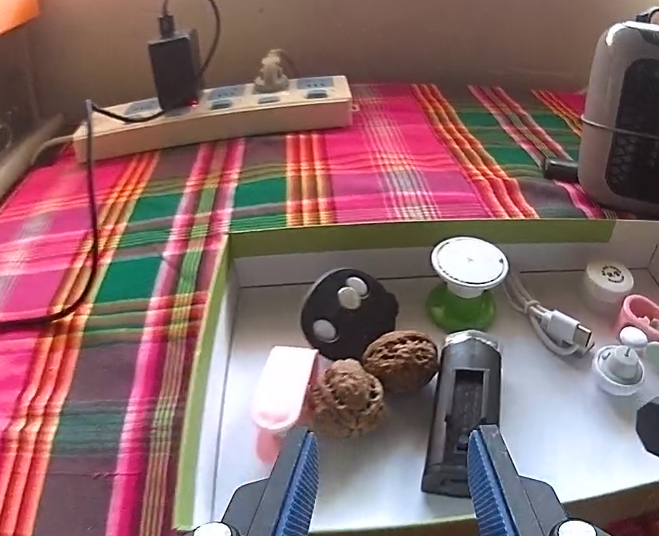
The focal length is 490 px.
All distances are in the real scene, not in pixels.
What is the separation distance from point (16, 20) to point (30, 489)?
47.5 centimetres

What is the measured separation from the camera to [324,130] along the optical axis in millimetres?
412

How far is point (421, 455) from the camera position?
6.86 inches

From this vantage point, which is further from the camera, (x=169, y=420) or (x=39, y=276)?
(x=39, y=276)

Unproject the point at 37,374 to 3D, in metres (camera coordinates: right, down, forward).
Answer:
(-0.152, 0.050, 0.218)

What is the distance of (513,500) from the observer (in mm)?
80

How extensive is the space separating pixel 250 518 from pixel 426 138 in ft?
1.190

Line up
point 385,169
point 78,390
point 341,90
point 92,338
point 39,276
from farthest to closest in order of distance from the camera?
point 341,90
point 385,169
point 39,276
point 92,338
point 78,390

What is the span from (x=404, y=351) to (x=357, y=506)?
6.1cm

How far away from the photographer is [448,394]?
0.562 feet

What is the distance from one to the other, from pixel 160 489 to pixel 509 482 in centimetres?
13.9

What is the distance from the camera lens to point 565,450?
0.169m

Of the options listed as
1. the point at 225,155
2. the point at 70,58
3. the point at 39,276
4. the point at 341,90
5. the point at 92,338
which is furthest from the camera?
the point at 70,58

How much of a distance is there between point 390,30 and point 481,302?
1.329ft

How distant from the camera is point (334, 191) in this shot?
1.070 feet

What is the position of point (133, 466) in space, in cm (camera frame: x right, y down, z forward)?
(-8.2, 7.8, 17.9)

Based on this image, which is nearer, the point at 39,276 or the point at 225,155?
the point at 39,276

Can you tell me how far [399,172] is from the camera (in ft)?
1.131

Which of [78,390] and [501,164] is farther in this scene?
[501,164]

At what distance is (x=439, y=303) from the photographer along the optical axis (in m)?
0.228

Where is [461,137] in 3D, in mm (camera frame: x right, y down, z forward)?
(109, -112, 397)

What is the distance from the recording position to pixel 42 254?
29.7cm

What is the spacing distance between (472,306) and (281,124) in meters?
0.257
